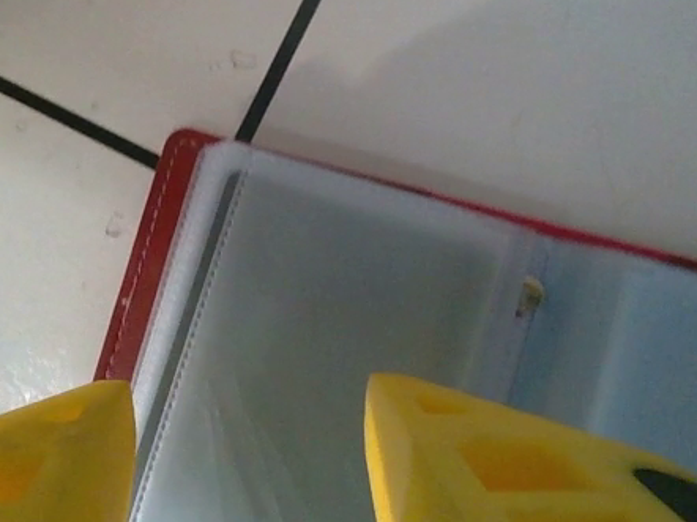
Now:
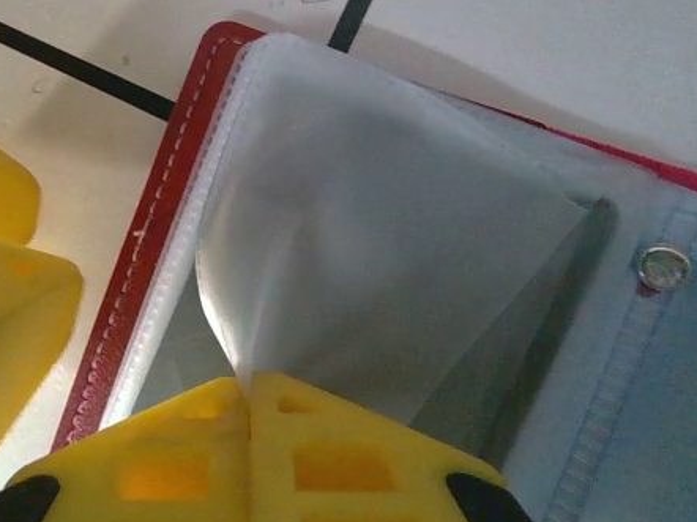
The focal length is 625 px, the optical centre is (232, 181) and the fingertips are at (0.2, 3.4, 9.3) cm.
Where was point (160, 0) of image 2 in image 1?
[121, 60]
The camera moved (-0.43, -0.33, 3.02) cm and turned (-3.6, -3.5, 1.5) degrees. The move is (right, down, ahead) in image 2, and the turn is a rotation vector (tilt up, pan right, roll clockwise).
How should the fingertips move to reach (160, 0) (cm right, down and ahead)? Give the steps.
Match in image 1: (121, 60)
Lens distortion: small
With the camera's turn undone = (121, 60) rotated by (3.6, 3.5, -1.5) degrees = (155, 22)
Parallax in y = 22 - 0 = 22 px
Pixels from centre = 22 - 181 = -159 px
Depth = (focal length · move down - pixels from centre · move ahead) / parallax = (625 · (-0.33) - (-159) · 3.02) / 22 = (-206.25 - (-480.18)) / 22 = 273.93 / 22 = 12.5 cm
Right of the camera = (x - centre x) · depth / focal length = (160 - 232) · 12.5 / 625 = -1.4 cm
Down from the camera = (y - centre y) · depth / focal length = (0 - 181) · 12.5 / 625 = -3.6 cm
From the fingertips = (right, down, depth) - fingertips = (-1.4, -3.6, 12.5) - (0.2, 3.4, 9.3) = (-1.6, -7.0, 3.2) cm
Between the fingers? no
